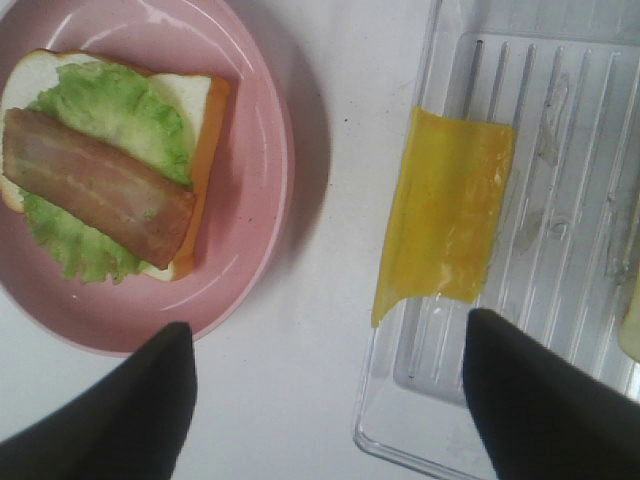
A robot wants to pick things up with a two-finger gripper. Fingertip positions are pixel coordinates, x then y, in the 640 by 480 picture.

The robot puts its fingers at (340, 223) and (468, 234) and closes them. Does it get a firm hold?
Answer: Yes

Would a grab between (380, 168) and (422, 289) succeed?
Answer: No

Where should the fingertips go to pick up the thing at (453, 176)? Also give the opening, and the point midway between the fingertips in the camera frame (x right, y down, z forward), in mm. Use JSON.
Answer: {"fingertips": [[373, 178], [527, 217]], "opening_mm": 62, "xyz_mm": [51, -10, 201]}

